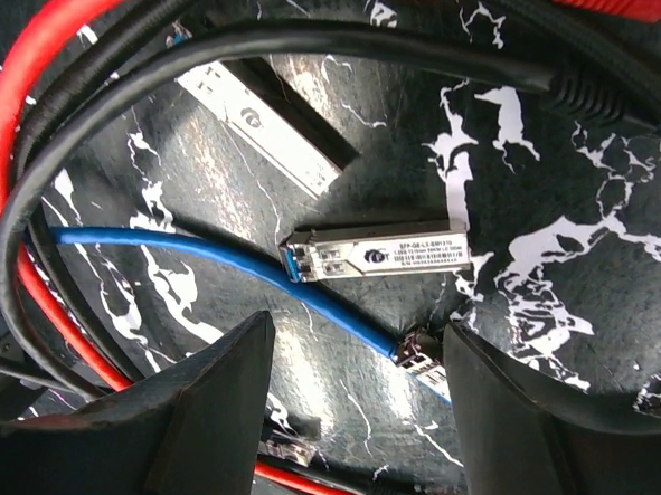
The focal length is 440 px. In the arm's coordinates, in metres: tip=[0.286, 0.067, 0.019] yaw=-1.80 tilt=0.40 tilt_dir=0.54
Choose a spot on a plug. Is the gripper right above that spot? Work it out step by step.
Plug: pixel (376, 255)
Spot straight below the gripper: (362, 311)
Offset right in the picture ≈ 0.007 m
Offset up in the picture ≈ 0.030 m
Picture right, in the arm's axes = (cos(yaw), sin(yaw)) = (cos(-1.80), sin(-1.80)) = (-0.227, -0.974)
Picture up, in the arm's axes = (-sin(yaw), cos(yaw)) = (0.974, -0.227)
Move = offset right × picture right + offset up × picture up = 0.007 × (-0.227, -0.974) + 0.030 × (0.974, -0.227) = (0.028, -0.014) m
Target = tip + move = (0.286, 0.067) + (0.028, -0.014) = (0.314, 0.053) m
Length of the move = √(0.028² + (-0.014)²) = 0.031 m
Lined up (within 0.02 m)? 0.031 ≥ 0.02, so no
